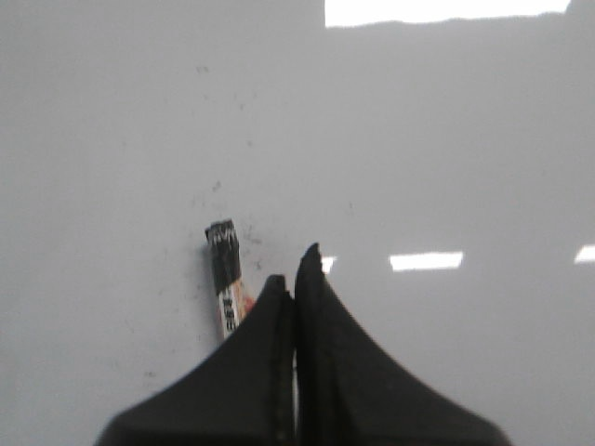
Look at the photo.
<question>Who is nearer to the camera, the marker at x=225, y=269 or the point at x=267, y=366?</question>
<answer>point at x=267, y=366</answer>
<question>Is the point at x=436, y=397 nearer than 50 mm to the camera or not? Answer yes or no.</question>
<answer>no</answer>
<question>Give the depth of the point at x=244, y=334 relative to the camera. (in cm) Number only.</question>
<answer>9.2</answer>
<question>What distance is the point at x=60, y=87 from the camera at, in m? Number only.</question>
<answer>0.351</answer>
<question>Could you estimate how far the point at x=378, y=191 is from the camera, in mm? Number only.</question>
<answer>348</answer>
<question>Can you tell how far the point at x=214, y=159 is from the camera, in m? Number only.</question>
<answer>0.347</answer>
